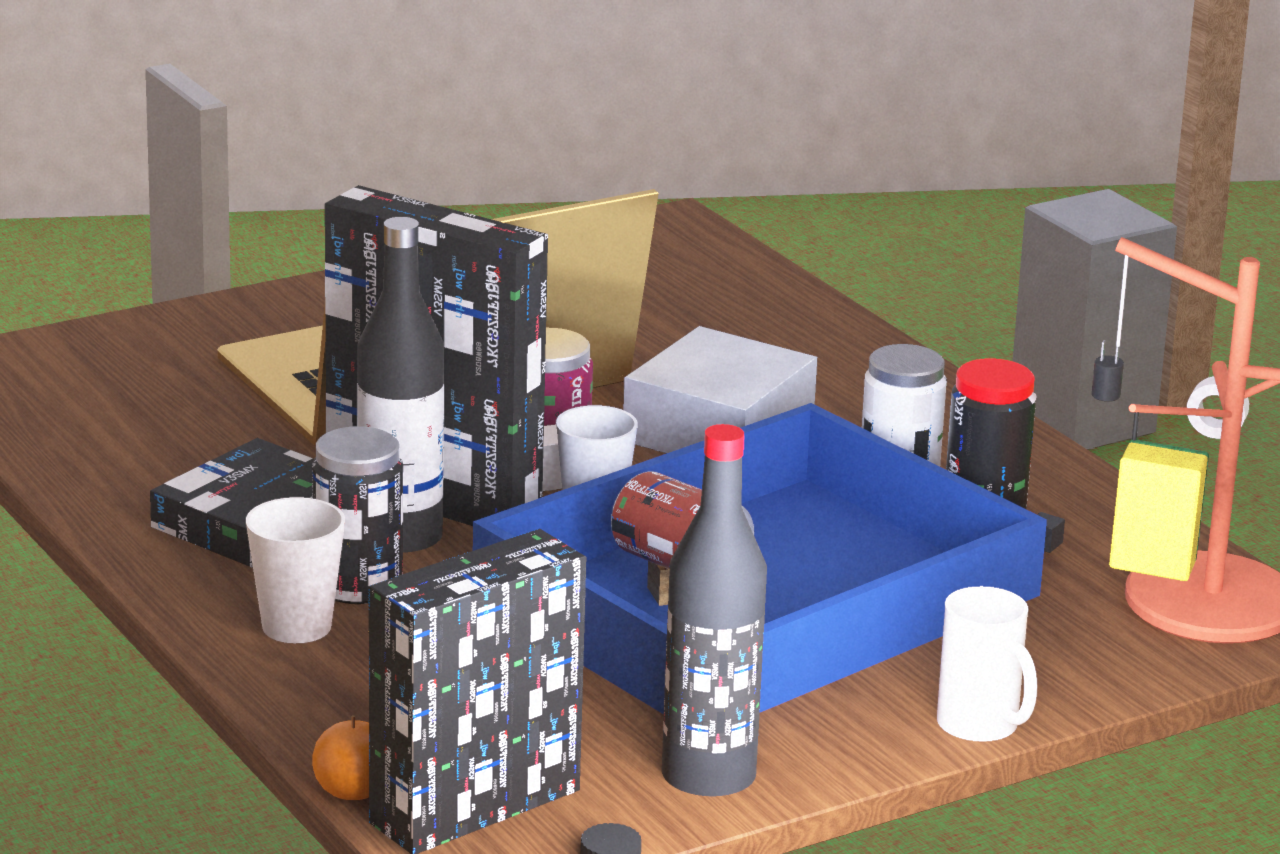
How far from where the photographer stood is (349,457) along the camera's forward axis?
3050 millimetres

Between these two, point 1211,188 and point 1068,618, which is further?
point 1211,188

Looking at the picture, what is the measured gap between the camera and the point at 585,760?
9.451ft

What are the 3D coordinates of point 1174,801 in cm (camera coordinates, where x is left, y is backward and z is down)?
(-62.6, -420.2, 43.9)

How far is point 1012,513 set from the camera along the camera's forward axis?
123.71 inches

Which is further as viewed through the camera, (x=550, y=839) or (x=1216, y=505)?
(x=1216, y=505)

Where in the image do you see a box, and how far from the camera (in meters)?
(475, 689), 2.723 meters

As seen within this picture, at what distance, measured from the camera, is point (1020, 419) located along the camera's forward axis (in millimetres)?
3203

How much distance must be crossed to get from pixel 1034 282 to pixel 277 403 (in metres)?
1.84

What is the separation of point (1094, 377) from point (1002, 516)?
152mm

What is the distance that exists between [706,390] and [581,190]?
8.190 feet

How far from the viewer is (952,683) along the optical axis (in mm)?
2918

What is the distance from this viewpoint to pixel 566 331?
337.4 cm

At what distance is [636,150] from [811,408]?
8.330 ft

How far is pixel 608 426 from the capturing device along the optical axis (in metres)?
3.24

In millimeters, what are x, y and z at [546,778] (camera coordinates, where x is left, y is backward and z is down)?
(73, -2808, 275)

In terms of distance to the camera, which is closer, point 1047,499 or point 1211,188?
point 1047,499

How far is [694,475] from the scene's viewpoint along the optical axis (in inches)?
127.60
